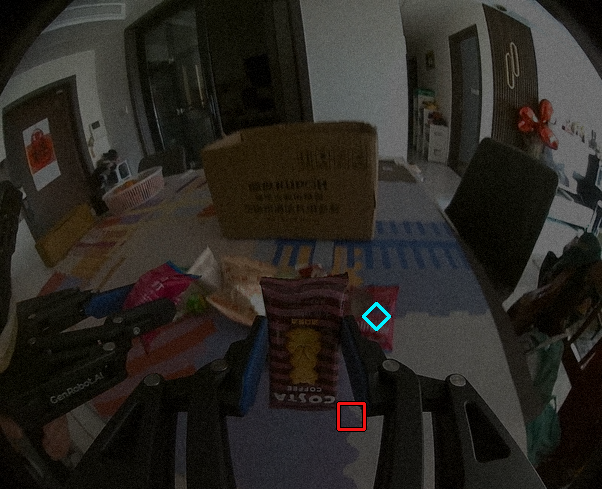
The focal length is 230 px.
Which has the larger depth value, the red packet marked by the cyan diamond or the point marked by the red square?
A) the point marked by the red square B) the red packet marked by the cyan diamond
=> B
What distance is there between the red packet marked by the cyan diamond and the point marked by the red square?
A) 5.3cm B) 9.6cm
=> B
